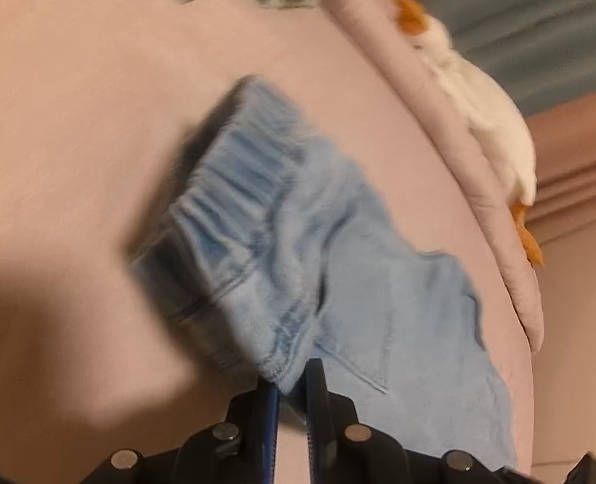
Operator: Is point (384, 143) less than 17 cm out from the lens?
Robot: No.
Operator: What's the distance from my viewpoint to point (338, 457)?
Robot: 6.9 cm.
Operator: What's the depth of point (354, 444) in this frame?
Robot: 7.0 cm.
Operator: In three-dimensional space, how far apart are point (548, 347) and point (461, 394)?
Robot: 129.7 cm.
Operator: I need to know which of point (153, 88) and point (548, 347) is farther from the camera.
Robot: Point (548, 347).
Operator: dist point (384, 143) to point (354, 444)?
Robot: 40.1 cm.
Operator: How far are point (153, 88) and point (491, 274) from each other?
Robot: 74.3 cm.
